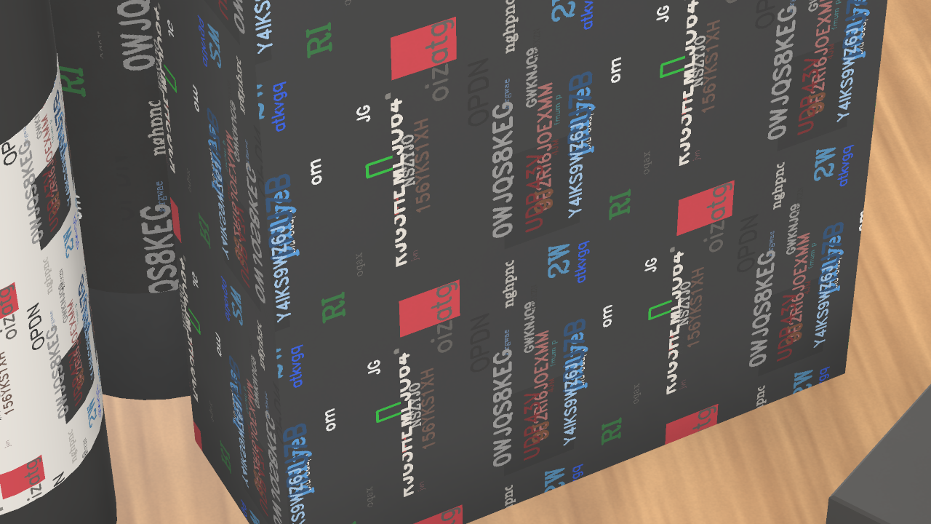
Point 321,158 — depth? Round it.
Answer:
around 63 cm
Point 316,105: less than 140 cm from camera? (Y/N)
Answer:
Y
Need depth of point 665,196 from the camera. Round it.
Answer:
around 69 cm
